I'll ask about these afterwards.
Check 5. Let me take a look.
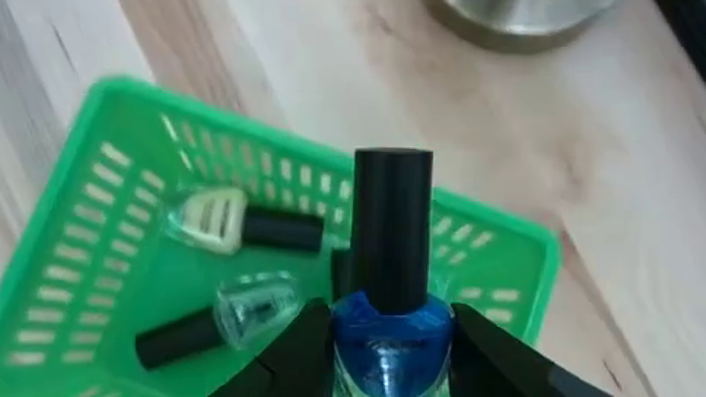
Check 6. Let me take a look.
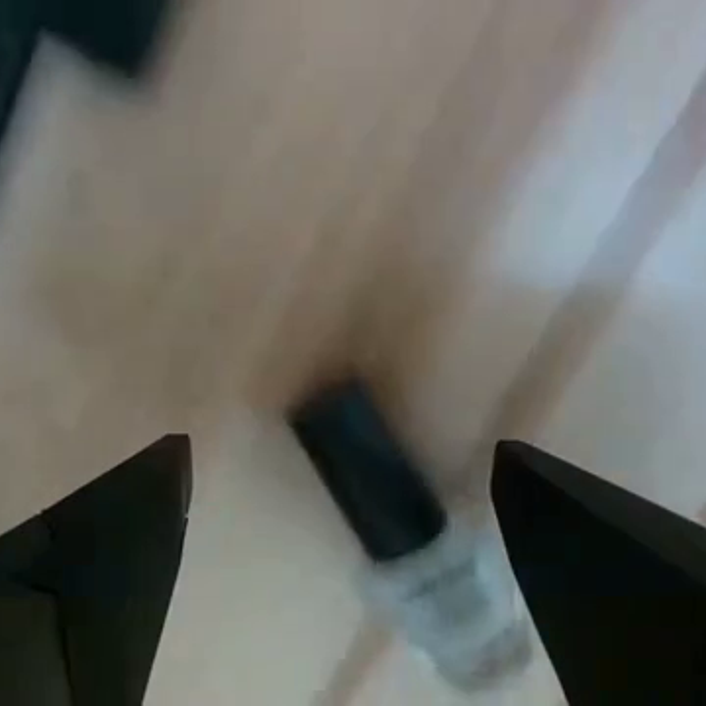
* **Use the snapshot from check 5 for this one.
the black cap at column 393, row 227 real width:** 0.015 m
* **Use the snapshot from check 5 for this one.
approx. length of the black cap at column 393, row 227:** 0.030 m
